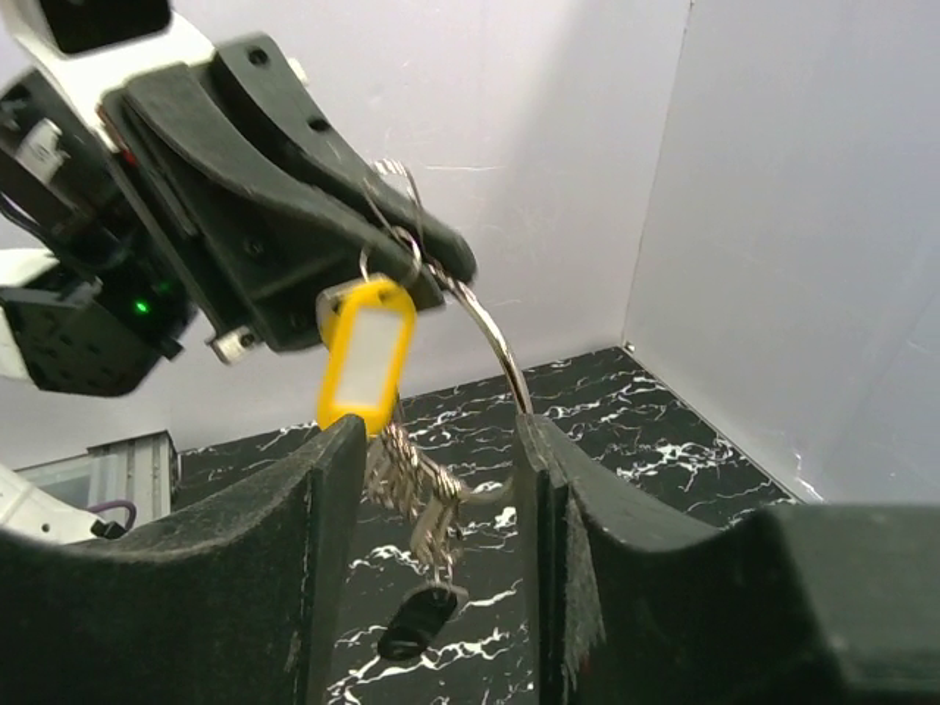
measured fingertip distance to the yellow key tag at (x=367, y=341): 0.031 meters
